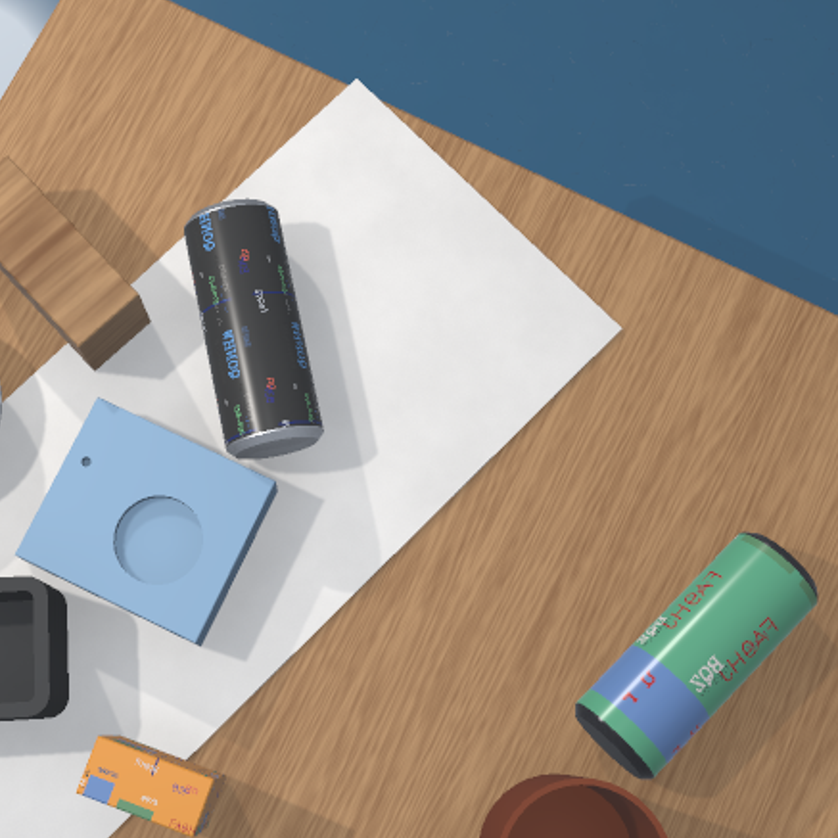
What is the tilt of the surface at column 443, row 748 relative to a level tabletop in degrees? 0
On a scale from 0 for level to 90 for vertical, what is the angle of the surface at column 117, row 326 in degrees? 89
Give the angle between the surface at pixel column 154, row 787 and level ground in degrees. 0
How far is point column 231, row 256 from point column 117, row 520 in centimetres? 15
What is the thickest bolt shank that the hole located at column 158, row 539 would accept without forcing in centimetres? 5
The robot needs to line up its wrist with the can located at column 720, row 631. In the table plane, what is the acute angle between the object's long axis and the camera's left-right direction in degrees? 45
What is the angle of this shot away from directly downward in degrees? 12
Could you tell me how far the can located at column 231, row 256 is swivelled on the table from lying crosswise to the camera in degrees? 78
